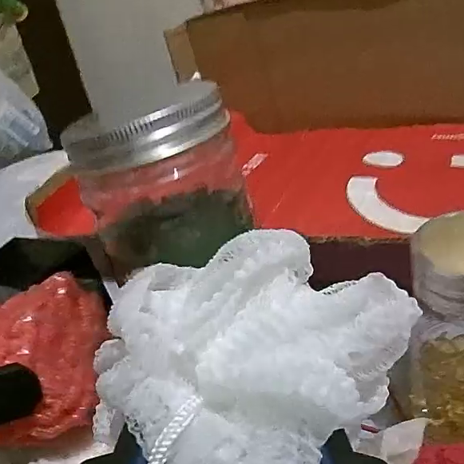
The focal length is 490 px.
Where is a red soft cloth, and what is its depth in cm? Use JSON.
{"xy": [49, 327], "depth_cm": 16.6}
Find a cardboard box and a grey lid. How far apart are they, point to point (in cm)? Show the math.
Cardboard box: pixel (417, 49), depth ≈ 36.7 cm
Grey lid: pixel (195, 114), depth ≈ 13.8 cm
Offset in the image plane ≈ 23.2 cm
Depth offset = 36.7 − 13.8 = 22.9 cm
Total distance = √(offset in the image plane² + depth offset²) = √(23.2² + 22.9²) = 32.6 cm
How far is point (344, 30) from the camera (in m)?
0.39
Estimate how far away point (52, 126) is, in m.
1.50
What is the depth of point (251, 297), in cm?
10.5
